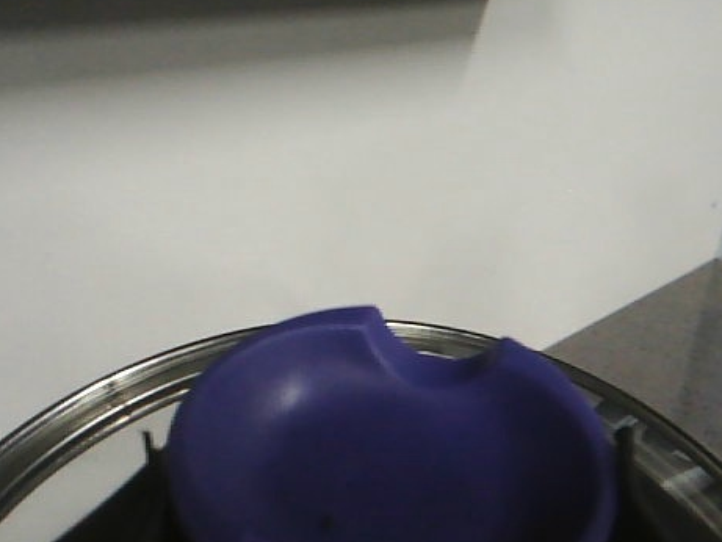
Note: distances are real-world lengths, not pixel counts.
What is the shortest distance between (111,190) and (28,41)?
0.215 ft

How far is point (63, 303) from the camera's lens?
329mm

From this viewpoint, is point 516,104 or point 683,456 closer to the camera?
point 683,456

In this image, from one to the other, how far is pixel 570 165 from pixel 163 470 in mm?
475

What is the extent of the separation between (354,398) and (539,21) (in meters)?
0.39

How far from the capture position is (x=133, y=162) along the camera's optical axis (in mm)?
326

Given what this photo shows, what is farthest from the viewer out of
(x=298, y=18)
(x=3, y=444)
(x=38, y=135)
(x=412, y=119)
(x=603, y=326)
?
(x=603, y=326)

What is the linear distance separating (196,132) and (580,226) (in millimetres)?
338

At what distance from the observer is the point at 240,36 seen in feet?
1.10

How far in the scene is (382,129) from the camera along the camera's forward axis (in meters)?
0.41

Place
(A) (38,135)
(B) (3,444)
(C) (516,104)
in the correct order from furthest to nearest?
(C) (516,104)
(A) (38,135)
(B) (3,444)

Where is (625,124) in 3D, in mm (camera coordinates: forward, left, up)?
(565, -196, 108)

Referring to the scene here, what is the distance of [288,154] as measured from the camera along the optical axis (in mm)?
376

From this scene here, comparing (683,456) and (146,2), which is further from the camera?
(146,2)

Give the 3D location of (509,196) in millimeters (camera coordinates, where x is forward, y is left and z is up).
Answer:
(505, -98, 49)

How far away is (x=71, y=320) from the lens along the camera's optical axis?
0.34 metres

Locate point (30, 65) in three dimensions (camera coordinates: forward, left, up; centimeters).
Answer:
(28.6, 11.8, 7.4)

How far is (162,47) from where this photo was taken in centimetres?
31.5

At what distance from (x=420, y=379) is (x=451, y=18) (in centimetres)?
32.6

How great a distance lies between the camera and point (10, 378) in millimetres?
327

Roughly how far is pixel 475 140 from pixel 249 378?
0.36 m

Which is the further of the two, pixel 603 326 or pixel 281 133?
pixel 603 326

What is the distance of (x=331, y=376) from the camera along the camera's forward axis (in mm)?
126
